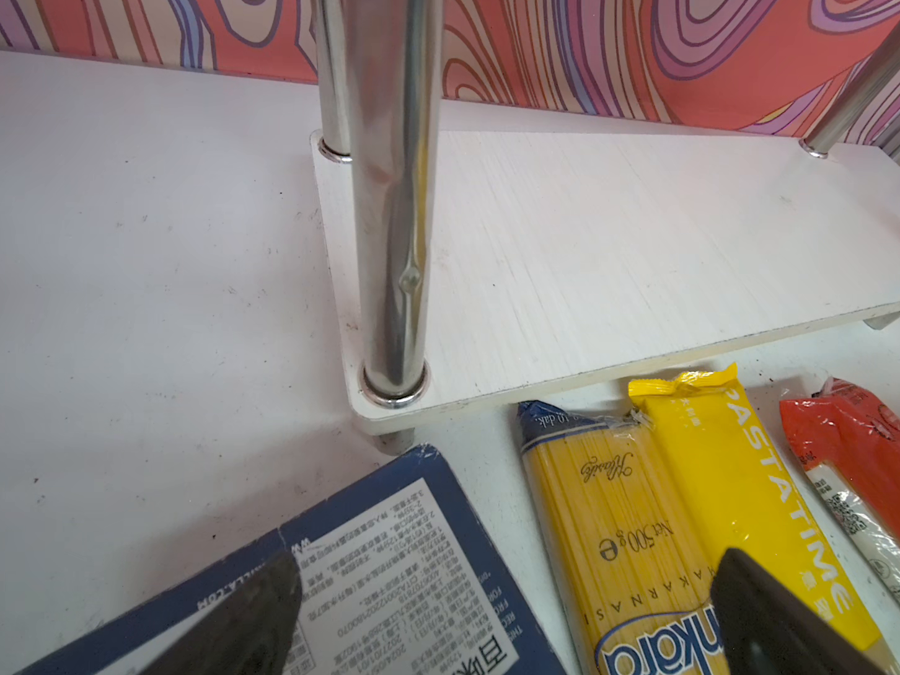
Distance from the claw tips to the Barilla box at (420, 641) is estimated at 6.1 centimeters.
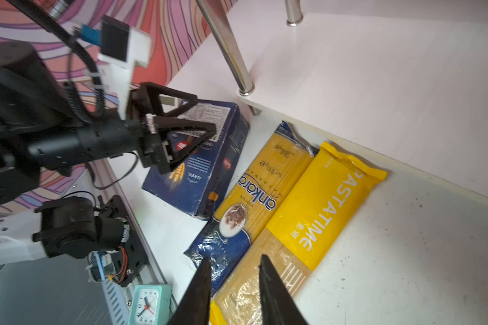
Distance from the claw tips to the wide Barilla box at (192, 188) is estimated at 22.2 centimeters.
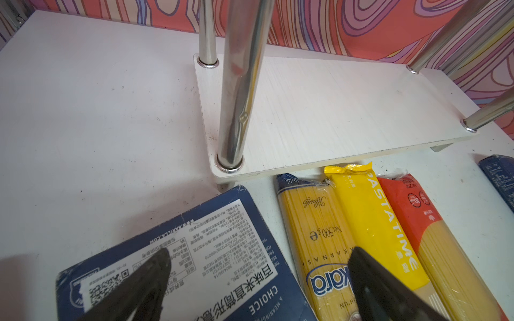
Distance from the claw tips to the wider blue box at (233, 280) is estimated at 5.6 centimeters.
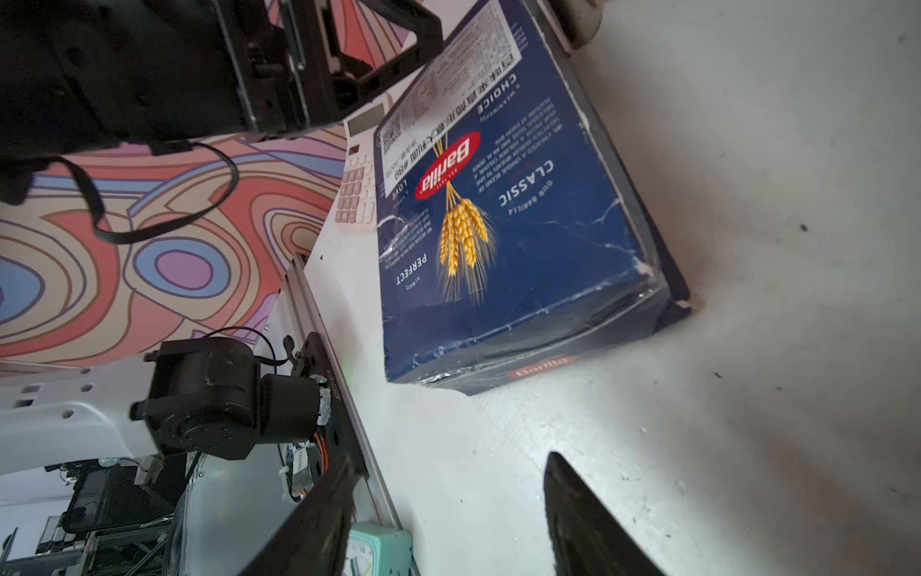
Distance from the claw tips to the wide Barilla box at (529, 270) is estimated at 7.4 centimeters.
